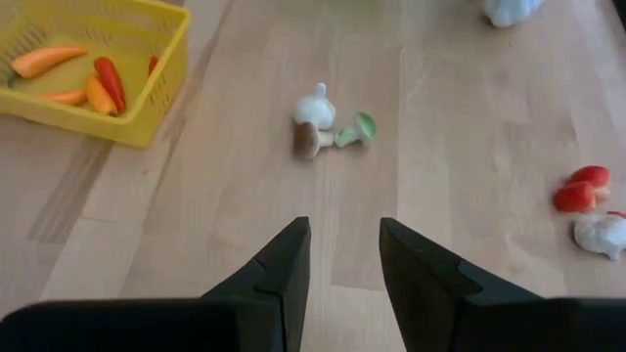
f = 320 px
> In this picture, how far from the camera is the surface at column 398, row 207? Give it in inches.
10.3 inches or so.
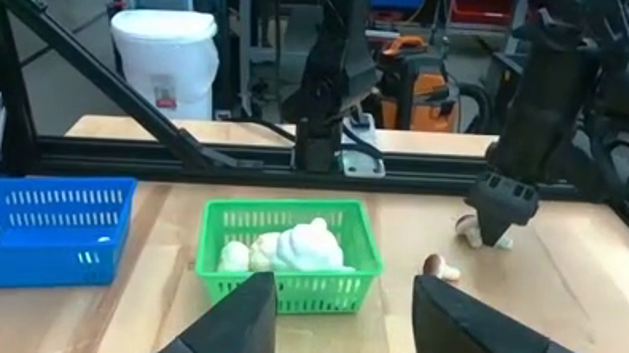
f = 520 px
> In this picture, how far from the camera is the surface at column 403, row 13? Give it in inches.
144.9 inches or so.
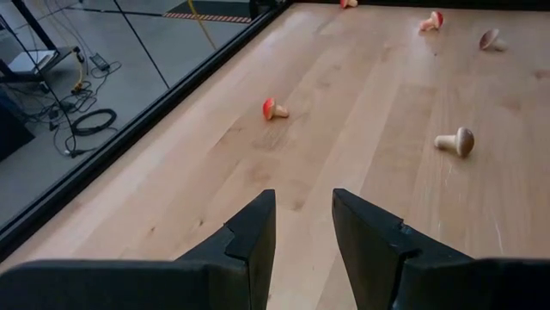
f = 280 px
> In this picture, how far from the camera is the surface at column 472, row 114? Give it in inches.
13.3 inches or so.
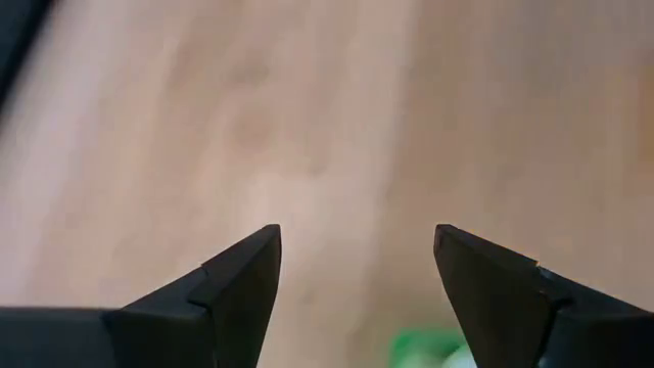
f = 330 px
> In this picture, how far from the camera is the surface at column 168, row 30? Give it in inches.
10.9 inches or so.
